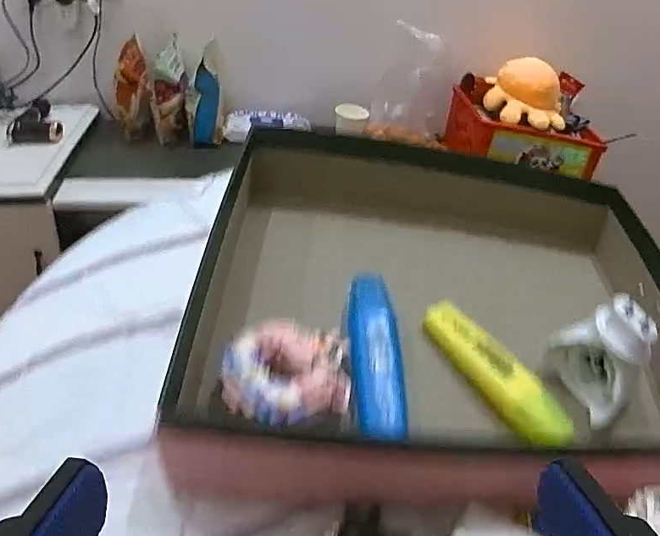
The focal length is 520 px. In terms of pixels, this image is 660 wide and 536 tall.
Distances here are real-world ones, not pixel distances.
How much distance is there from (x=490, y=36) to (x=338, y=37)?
35.7 centimetres

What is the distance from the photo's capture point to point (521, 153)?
3.487 feet

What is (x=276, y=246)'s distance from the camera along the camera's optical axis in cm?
33.5

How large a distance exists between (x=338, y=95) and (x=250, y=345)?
1.050 metres

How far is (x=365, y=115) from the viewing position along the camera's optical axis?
3.681 feet

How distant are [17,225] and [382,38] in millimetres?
870

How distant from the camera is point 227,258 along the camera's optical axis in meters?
0.293

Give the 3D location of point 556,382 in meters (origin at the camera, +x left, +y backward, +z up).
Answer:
(-0.130, -0.275, -0.063)

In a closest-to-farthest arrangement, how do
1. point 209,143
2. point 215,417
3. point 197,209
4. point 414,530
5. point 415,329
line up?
point 215,417 → point 414,530 → point 415,329 → point 197,209 → point 209,143

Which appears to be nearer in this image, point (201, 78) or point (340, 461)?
point (340, 461)

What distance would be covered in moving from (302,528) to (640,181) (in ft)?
5.243

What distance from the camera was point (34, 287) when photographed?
0.947ft

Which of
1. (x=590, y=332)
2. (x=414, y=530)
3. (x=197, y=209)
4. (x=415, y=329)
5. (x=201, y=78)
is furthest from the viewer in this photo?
(x=201, y=78)

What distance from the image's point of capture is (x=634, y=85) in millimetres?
1197

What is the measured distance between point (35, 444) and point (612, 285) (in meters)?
0.386

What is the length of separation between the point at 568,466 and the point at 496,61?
1.235 m

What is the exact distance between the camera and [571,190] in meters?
0.368

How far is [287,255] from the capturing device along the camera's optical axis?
0.330 m

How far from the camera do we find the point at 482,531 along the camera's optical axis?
18.9cm

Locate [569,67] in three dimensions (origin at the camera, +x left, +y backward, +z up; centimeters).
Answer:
(-60.7, -116.3, 52.0)

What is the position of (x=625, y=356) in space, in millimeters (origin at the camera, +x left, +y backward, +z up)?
(-153, -236, -43)

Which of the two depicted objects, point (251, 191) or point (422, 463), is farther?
point (251, 191)

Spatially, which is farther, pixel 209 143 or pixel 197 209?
pixel 209 143
